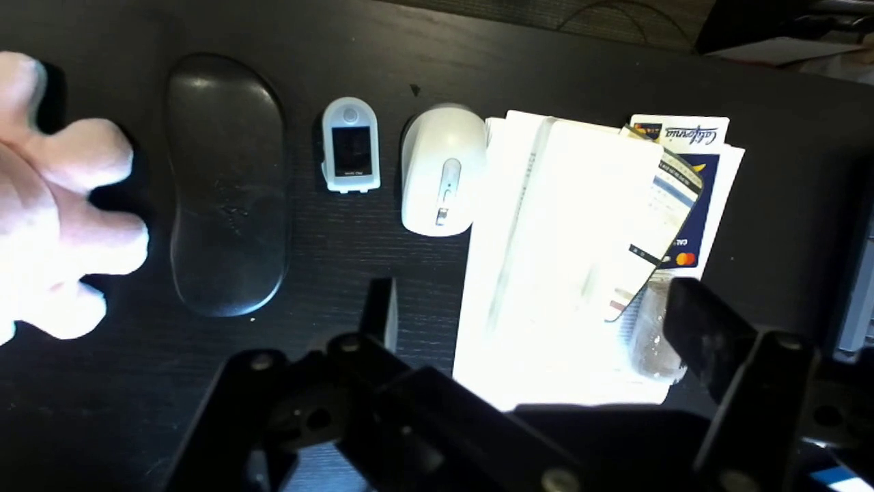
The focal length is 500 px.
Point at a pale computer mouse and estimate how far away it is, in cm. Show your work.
Pixel: (444, 137)
Edge pixels: (443, 104), (443, 236)
Span in the image = 236 - 104 = 132 px
Real span ≈ 9.5 cm
Distance = focal length · real span / span in the image = 500 · 9.5 / 132 = 36.0 cm
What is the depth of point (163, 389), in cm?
38.6
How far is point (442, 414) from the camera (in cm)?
8.6
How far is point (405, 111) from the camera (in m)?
0.36
